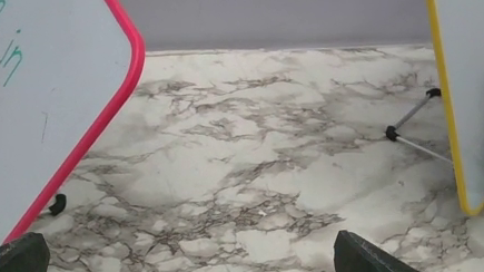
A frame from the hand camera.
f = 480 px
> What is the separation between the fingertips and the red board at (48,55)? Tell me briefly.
About 22.3 cm from the red board.
